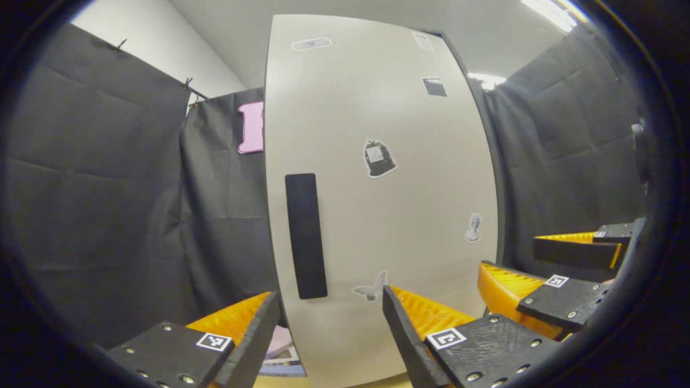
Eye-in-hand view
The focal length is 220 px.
what depth is the point at [159, 277] at
No need to be exact. 27 inches.
Where along the depth axis is the point at [233, 262], counting from the camera? No need to be exact. 37 inches.
Looking at this photo, what's the depth of the point at [150, 149]? No need to be exact. 30 inches.
Work out how far the point at [233, 262] is from the point at [150, 149]. No need to be exact. 31 inches.
